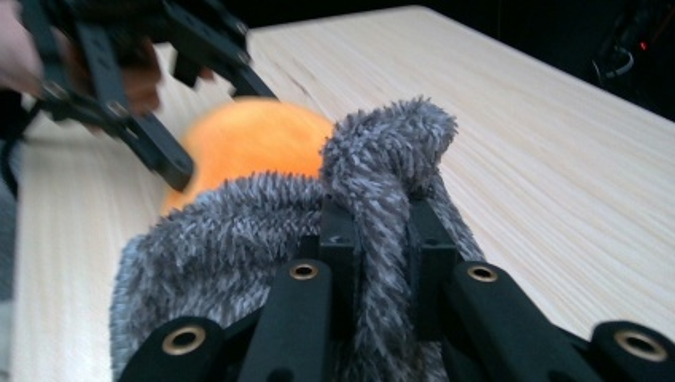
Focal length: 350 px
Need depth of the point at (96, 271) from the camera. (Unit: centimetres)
21.7 cm.

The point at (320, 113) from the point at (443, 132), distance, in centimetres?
28.2 cm.

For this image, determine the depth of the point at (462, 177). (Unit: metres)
0.300 m.

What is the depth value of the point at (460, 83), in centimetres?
42.7 cm.

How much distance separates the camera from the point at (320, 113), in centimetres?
36.2 cm.

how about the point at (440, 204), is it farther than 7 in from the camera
No.

